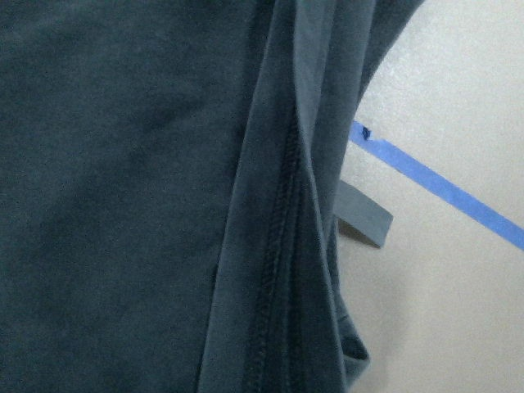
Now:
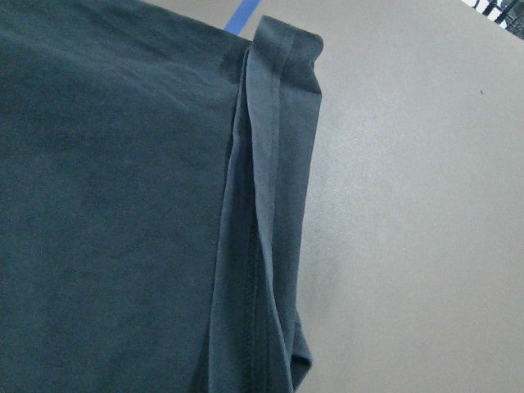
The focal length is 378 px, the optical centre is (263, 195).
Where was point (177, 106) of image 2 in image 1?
out of view
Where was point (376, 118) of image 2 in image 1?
out of view
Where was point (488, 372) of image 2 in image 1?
out of view
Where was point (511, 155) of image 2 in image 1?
out of view
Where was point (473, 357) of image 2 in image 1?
out of view
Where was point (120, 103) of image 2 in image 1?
out of view
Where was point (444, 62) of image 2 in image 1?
out of view
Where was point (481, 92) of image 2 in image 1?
out of view
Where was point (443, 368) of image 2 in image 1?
out of view
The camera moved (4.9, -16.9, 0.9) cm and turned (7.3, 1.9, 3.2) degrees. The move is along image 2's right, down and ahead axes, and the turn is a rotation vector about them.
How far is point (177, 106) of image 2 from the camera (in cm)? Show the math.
Match in image 1: out of view, so can't triangulate
Depth by eye ≈ 20.9 cm
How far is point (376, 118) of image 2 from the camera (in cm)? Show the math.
Match in image 1: out of view, so can't triangulate
Depth by eye ≈ 26.0 cm
